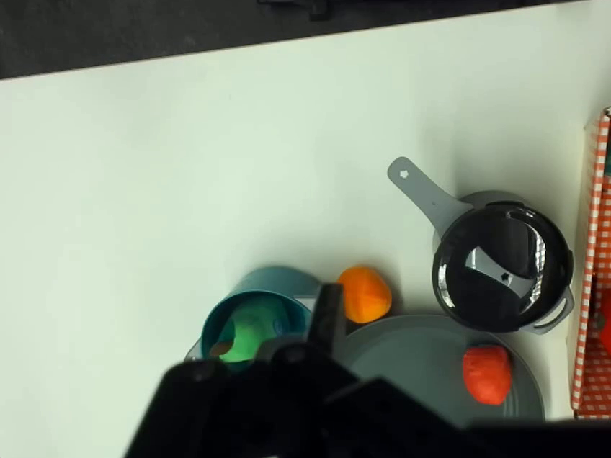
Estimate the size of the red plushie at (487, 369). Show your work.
Actual size ≈ 5.6 cm
Opposite edges: (487, 346), (487, 404)
Size in the image = 404 − 346 = 58 px
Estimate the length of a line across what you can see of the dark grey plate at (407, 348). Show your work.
Actual size ≈ 20.5 cm
Opposite edges: (367, 326), (543, 414)
Size in the image = √((543 − 367)² + (414 − 326)²) = 197 px
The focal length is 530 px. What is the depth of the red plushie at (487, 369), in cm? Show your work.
Depth = focal length × actual size ÷ size in the image = 530 × 5.6 ÷ 58 = 51.2 cm
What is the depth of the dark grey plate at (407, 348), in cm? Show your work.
Depth = focal length × actual size ÷ size in the image = 530 × 20.5 ÷ 197 = 55.2 cm
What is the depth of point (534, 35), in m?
0.48
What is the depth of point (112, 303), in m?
0.56
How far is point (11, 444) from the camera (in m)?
0.61
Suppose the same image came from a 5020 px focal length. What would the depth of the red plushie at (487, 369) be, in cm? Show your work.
Depth = focal length × actual size ÷ size in the image = 5020 × 5.6 ÷ 58 = 484.7 cm
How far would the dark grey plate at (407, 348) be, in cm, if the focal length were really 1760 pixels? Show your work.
Depth = focal length × actual size ÷ size in the image = 1760 × 20.5 ÷ 197 = 183.1 cm
